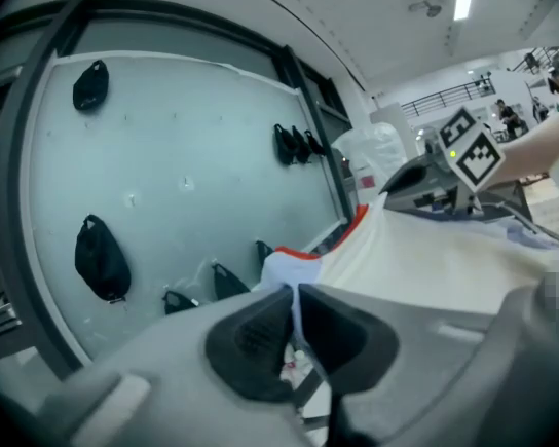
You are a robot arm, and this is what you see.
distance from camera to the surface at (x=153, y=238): 43.4 centimeters
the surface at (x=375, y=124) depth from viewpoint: 50.7 centimeters
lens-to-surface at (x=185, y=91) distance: 49.6 centimeters
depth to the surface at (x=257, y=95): 77.3 centimeters
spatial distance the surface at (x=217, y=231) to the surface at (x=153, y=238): 22.5 centimeters
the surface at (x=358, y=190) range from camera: 69.1 centimeters
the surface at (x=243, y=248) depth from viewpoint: 64.6 centimeters
